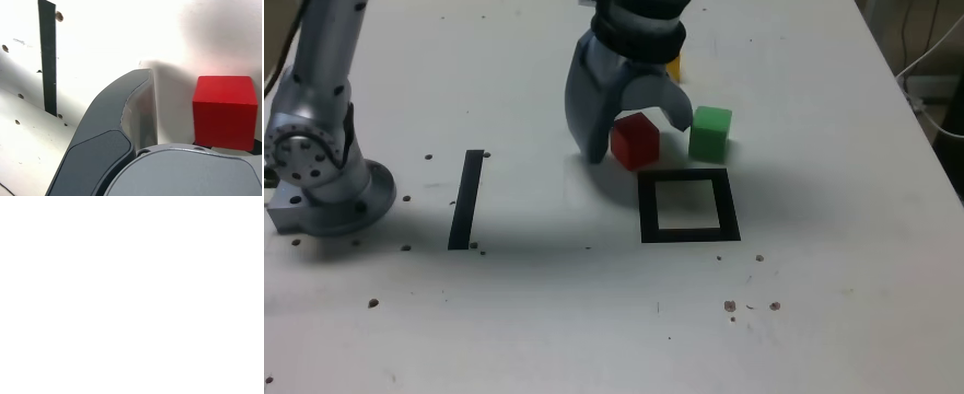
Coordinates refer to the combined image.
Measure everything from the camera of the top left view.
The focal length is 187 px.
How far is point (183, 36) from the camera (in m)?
0.145
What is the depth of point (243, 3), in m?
0.122
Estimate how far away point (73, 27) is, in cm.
17.4
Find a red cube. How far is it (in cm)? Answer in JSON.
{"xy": [225, 111], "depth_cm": 11.6}
